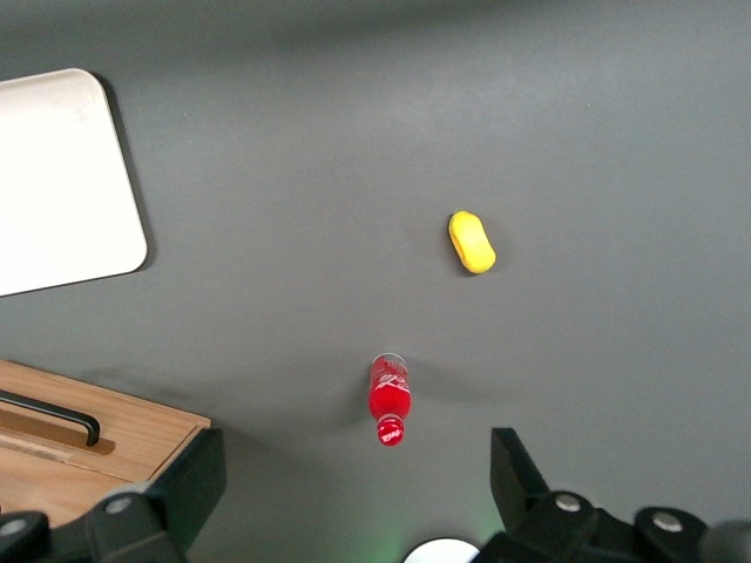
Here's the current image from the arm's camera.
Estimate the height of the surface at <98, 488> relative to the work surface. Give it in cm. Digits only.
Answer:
18.3
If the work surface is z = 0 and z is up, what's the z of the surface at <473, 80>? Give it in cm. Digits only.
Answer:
0.0
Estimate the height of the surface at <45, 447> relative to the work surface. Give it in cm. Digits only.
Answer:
15.7
